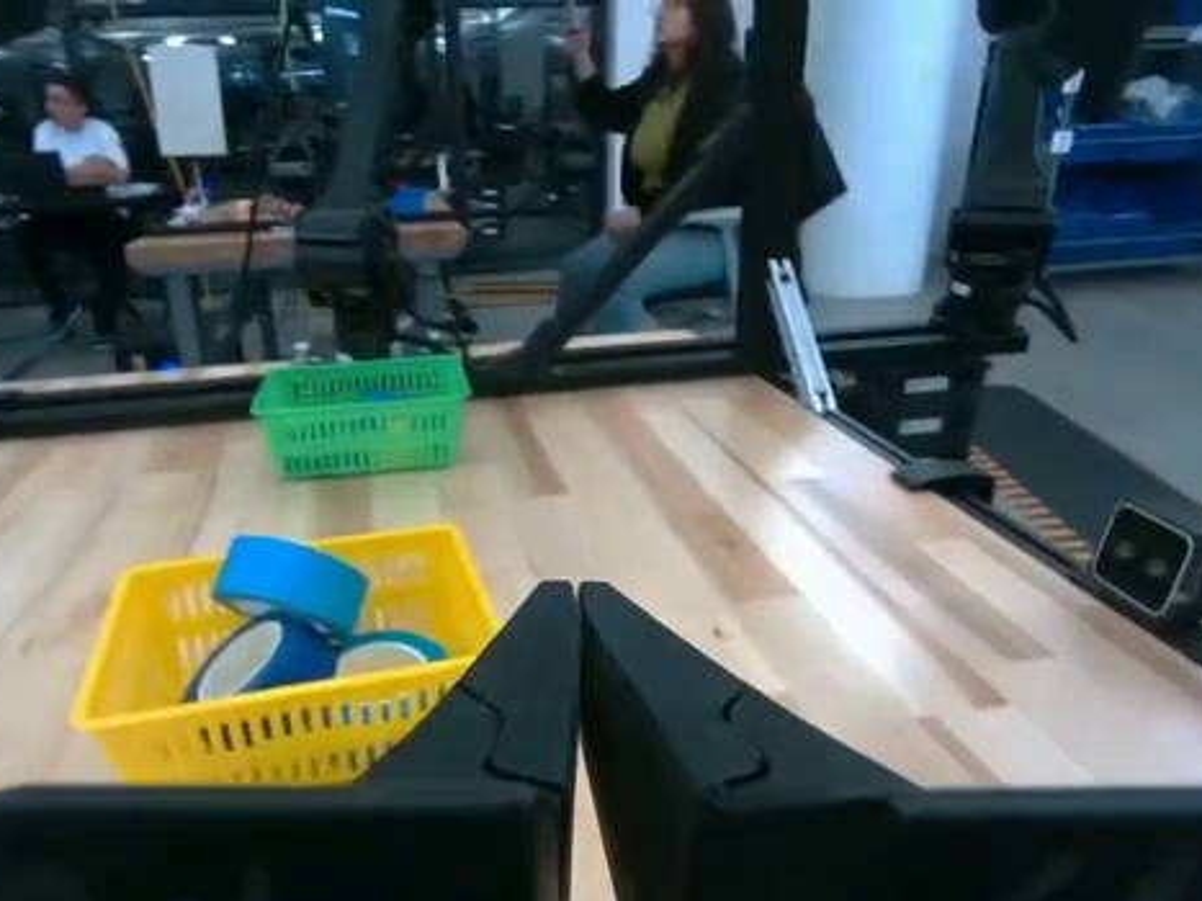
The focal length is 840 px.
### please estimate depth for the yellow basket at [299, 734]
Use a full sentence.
The yellow basket at [299, 734] lies at roughly 29.7 centimetres from the camera.

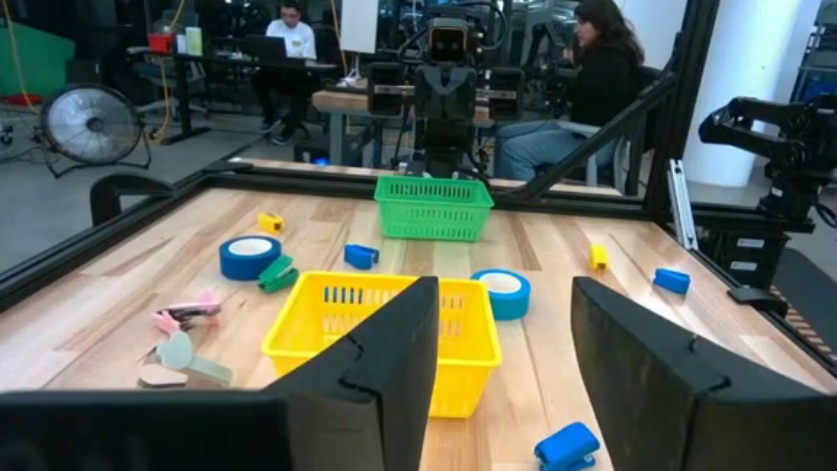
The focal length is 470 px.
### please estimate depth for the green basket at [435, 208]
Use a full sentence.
The green basket at [435, 208] lies at roughly 60.1 centimetres from the camera.

